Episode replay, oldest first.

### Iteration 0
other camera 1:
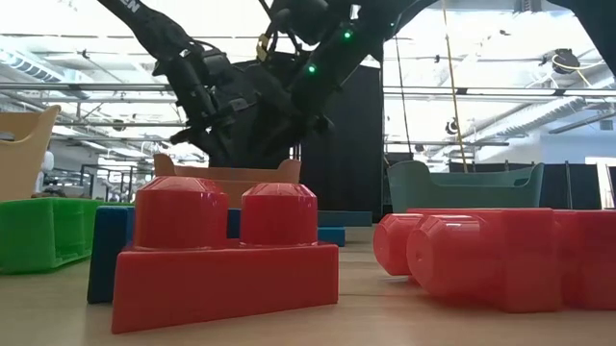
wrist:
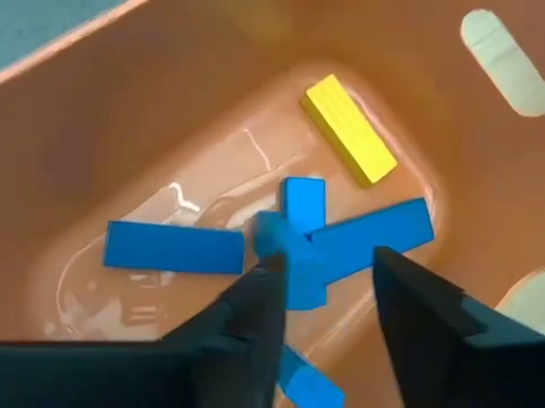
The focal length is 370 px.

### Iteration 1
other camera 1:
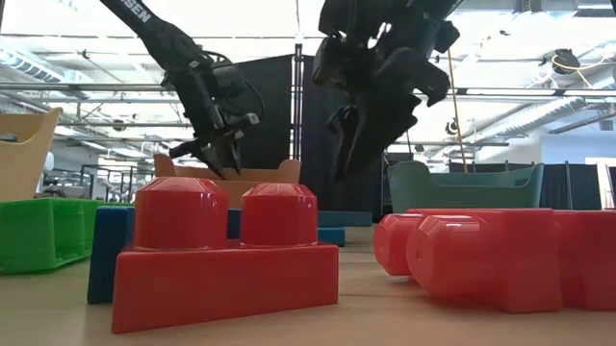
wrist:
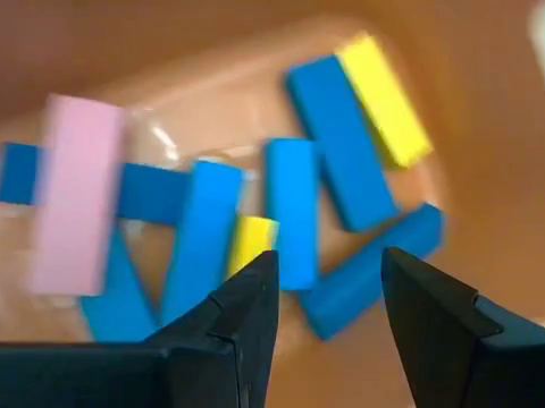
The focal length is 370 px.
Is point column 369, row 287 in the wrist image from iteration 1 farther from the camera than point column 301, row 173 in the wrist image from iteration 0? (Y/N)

N

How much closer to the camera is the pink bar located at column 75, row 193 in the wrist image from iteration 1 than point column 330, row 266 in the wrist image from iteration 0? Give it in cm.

5.6 cm

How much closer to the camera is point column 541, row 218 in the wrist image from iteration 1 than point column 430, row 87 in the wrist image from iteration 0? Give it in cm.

4.4 cm

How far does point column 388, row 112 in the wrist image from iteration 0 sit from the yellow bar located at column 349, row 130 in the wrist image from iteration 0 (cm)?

3.7 cm

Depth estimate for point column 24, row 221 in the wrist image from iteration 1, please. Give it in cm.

16.3 cm

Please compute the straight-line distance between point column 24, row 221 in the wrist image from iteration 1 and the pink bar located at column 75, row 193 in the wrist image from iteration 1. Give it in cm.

4.0 cm

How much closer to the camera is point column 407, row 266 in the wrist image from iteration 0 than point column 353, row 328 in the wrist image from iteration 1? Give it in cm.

10.4 cm

